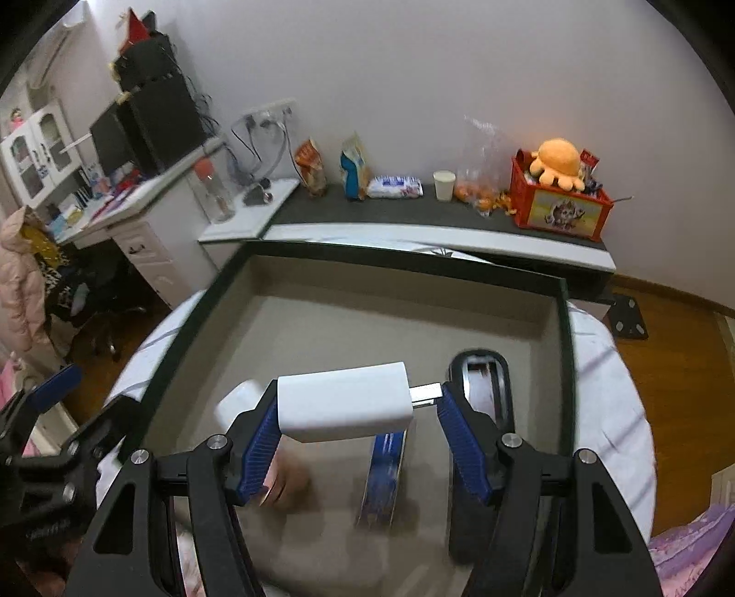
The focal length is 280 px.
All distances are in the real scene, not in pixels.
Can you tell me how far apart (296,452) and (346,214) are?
842 millimetres

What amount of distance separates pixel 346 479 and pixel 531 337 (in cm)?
17.8

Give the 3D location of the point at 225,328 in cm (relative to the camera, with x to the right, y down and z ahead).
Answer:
(-12.8, 1.3, 24.4)

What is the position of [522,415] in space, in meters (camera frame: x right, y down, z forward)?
(0.114, 0.072, 0.169)

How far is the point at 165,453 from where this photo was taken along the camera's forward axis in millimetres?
175

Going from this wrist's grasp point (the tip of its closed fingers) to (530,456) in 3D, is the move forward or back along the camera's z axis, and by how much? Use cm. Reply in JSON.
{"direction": "back", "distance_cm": 6.8}

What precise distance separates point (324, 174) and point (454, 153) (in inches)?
19.70

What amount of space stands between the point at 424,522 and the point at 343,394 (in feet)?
0.39

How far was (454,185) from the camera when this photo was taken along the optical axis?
854 mm

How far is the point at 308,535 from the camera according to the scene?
0.465 feet

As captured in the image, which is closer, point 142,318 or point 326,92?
point 326,92

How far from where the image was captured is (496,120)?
687 mm

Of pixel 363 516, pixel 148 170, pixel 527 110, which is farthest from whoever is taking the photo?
pixel 148 170

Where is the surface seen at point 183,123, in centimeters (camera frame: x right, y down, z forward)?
(-68.6, -73.4, 74.0)

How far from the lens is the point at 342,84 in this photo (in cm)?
72.0

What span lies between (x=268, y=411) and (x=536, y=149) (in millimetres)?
1070

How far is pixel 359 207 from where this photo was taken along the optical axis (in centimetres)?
92.0

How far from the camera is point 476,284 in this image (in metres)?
0.20

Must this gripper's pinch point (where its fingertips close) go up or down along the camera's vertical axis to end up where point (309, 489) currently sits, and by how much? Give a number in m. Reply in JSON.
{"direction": "down", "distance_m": 0.081}

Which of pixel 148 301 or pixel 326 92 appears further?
pixel 148 301

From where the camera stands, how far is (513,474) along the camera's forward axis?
2.23 inches

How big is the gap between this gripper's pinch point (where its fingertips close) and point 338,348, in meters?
0.10

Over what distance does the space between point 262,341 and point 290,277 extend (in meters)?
0.07

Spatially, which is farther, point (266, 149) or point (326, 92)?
point (266, 149)

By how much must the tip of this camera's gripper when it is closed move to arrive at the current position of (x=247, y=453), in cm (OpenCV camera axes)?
(-3.3, 0.3, -6.1)

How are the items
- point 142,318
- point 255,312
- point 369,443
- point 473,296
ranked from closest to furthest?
point 369,443 < point 473,296 < point 255,312 < point 142,318

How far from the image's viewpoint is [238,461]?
6.5 centimetres
